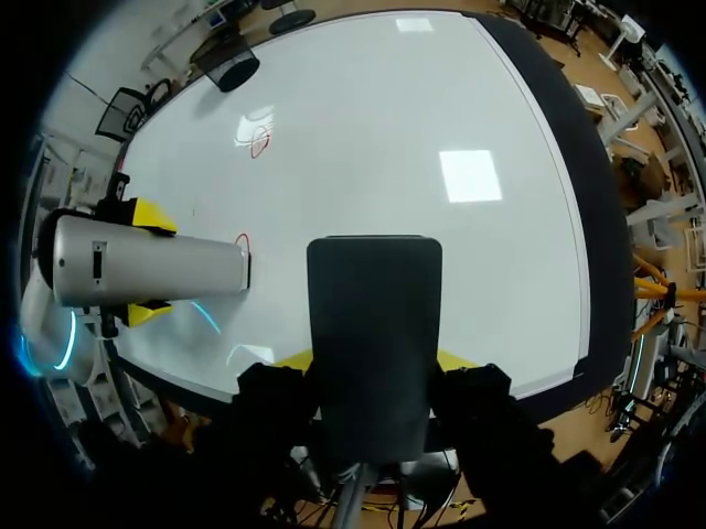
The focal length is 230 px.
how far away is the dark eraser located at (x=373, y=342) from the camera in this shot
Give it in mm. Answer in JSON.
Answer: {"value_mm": 80}
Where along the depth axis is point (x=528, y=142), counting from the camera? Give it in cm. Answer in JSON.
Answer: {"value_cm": 18.1}
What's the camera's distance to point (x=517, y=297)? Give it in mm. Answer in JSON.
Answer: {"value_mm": 178}
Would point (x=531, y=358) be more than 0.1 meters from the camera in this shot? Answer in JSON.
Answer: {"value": true}
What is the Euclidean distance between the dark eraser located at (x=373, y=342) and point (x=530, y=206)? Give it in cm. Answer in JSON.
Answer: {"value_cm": 20.1}
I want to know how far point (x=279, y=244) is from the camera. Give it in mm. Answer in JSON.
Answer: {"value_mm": 211}
